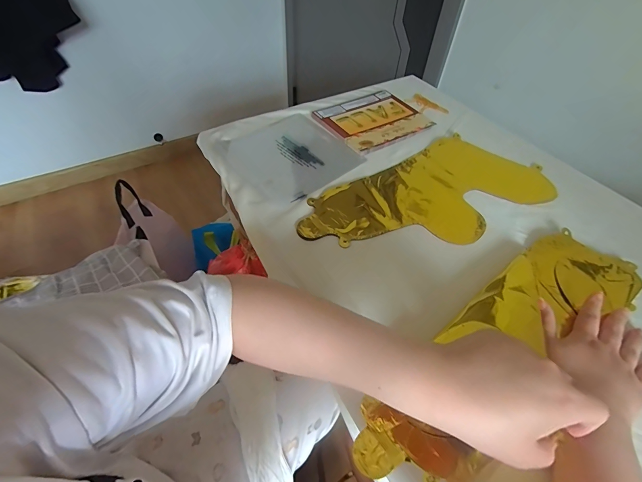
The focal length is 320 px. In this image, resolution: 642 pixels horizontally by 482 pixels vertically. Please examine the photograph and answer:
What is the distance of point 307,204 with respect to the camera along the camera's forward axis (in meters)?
0.509

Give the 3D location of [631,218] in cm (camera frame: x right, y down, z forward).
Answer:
(51.3, -3.7, 53.3)

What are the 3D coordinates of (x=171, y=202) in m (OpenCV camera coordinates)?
(-0.921, -0.234, 1.988)

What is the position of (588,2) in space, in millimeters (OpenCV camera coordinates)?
(584, -520, 706)

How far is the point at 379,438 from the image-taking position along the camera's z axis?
30.9cm

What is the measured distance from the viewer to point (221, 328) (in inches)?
12.00

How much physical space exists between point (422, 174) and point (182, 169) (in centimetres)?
167.0

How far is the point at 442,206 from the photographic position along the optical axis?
1.705 ft

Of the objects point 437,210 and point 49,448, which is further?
point 437,210

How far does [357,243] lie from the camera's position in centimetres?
46.4

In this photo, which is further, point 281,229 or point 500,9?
point 500,9

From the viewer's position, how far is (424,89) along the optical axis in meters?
0.807

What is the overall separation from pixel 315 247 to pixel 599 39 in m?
0.823

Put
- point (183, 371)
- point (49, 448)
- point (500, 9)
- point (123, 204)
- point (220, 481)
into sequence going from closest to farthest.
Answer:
1. point (49, 448)
2. point (183, 371)
3. point (220, 481)
4. point (500, 9)
5. point (123, 204)

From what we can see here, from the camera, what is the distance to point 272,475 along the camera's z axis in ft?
1.429

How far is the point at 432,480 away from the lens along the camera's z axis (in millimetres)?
290

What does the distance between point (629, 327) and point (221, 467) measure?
1.804ft

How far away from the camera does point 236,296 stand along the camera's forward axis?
0.314 m

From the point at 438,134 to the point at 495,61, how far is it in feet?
1.337

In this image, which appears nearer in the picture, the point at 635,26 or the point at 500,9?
the point at 635,26

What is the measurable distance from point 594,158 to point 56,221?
7.396 feet

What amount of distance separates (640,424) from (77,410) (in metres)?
0.497

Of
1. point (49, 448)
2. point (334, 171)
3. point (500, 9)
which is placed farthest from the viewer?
point (500, 9)
